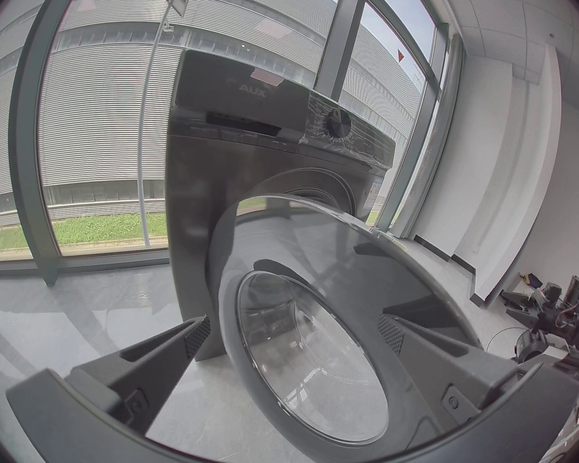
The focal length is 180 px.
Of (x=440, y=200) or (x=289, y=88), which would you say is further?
(x=440, y=200)

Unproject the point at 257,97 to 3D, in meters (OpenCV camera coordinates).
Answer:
(-0.047, -0.196, 0.223)

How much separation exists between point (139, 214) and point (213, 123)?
2.722 feet

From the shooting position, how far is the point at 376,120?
1208mm

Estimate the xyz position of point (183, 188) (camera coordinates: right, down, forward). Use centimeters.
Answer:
(-15.9, -6.4, 24.2)

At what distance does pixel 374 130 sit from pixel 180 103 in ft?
1.413

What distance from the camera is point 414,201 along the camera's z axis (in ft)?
6.334

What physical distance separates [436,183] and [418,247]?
884 mm

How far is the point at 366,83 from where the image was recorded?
0.974 m

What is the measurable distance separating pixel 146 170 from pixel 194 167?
701mm

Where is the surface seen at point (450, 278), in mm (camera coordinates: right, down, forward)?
(1818, 542, 1565)

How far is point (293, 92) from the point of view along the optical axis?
250mm

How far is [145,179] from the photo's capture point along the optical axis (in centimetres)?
68.2

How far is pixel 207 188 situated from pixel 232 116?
0.374 ft

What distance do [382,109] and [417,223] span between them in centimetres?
166.9

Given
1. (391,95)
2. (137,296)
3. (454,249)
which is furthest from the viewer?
(454,249)

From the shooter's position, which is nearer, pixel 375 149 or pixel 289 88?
pixel 289 88

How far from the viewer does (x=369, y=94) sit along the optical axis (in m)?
1.040

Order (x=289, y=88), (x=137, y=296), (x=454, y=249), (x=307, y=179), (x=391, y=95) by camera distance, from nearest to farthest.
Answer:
(x=289, y=88), (x=307, y=179), (x=137, y=296), (x=391, y=95), (x=454, y=249)

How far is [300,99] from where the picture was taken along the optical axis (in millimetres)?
260

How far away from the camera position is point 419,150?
1.691 meters

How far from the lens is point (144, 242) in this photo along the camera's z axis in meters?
0.809
